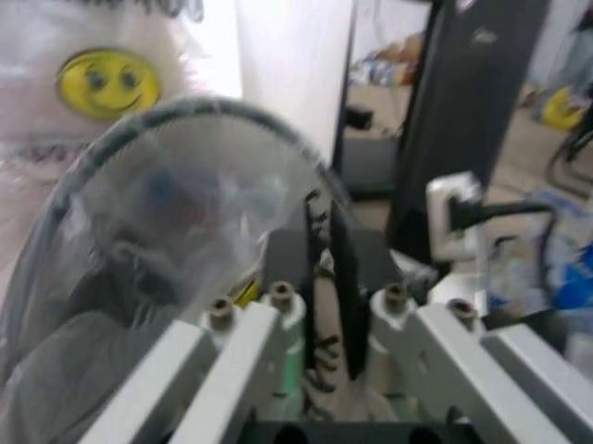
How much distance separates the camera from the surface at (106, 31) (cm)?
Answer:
I'd estimate 34.7 cm.
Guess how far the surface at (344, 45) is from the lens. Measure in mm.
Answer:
Close to 695 mm.
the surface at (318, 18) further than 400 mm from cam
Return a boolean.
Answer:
True
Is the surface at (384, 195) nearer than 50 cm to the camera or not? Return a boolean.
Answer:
False
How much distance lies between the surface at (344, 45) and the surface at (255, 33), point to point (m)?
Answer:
Roughly 0.260 m.
